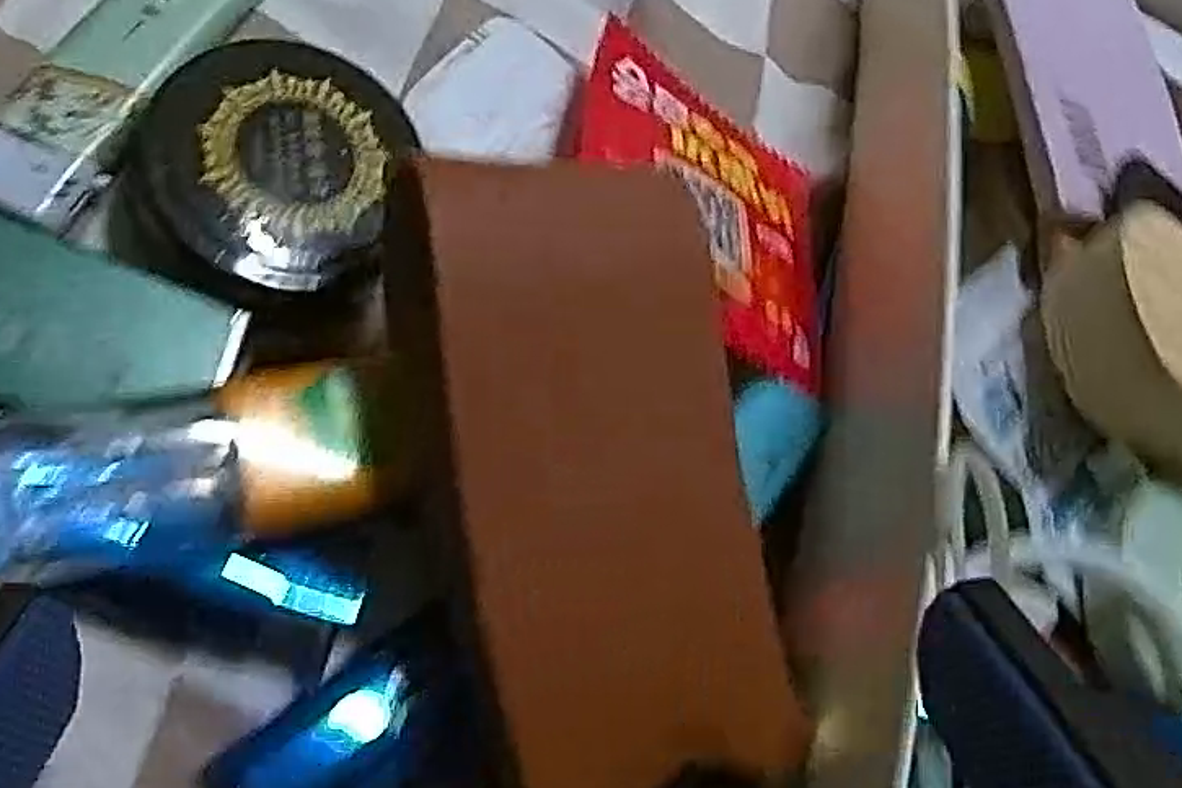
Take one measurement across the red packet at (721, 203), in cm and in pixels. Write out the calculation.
Real size ~ 7.1 cm
Edges: (597, 47), (815, 322)
Size in pixels = sqrt((815 - 597)**2 + (322 - 47)**2) = 351 px
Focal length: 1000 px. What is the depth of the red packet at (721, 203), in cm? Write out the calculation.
Depth = focal length * real size / size in pixels = 1000 * 7.1 / 351 = 20.2 cm
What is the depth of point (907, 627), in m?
0.131
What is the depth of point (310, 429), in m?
0.140
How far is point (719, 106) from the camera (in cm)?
22.8
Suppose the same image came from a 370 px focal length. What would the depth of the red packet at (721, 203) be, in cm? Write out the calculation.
Depth = focal length * real size / size in pixels = 370 * 7.1 / 351 = 7.5 cm
